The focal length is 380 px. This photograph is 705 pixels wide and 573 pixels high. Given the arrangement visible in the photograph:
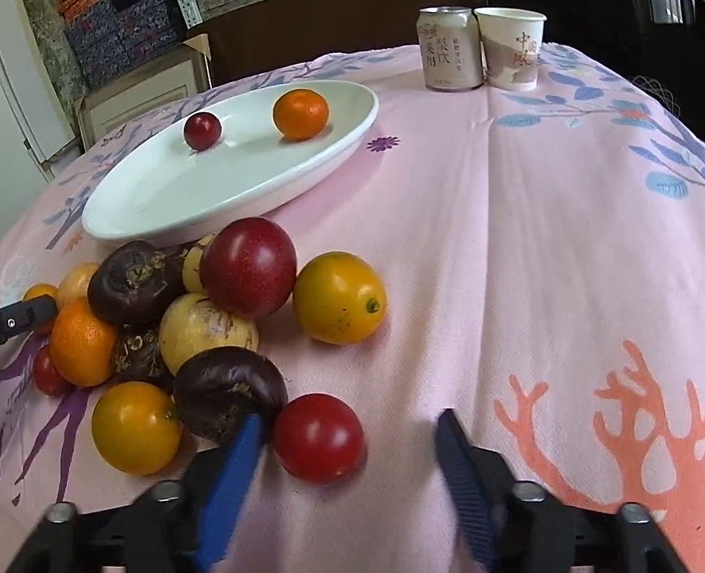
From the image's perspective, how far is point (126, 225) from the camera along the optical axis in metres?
0.266

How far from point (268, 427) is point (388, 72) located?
44.6 centimetres

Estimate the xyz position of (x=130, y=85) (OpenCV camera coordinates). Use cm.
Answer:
(-79.2, -74.7, 107.5)

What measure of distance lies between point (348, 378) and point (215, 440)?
56 millimetres

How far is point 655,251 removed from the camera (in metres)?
0.147

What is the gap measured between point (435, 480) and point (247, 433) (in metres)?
0.061

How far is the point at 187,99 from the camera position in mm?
565

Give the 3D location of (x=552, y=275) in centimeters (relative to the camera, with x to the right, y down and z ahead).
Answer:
(8.9, -0.7, 15.5)

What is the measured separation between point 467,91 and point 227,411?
366mm

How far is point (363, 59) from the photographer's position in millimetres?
484

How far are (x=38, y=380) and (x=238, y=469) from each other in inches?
6.42

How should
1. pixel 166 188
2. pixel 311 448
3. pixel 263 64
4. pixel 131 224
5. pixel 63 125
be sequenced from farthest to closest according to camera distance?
pixel 63 125 > pixel 263 64 > pixel 166 188 > pixel 131 224 > pixel 311 448

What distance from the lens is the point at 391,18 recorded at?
2.974 feet

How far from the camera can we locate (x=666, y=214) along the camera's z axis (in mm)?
160

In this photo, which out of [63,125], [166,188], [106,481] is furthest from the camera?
[63,125]

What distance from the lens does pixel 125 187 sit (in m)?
0.310

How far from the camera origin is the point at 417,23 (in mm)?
326

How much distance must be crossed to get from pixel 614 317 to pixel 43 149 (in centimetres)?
169.5

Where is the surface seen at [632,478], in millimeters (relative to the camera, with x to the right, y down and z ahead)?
(94, 61, 90)

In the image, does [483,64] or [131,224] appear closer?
[131,224]

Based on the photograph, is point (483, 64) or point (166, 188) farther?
point (483, 64)

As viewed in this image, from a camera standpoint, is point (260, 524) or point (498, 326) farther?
point (498, 326)

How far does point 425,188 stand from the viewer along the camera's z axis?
0.225 meters
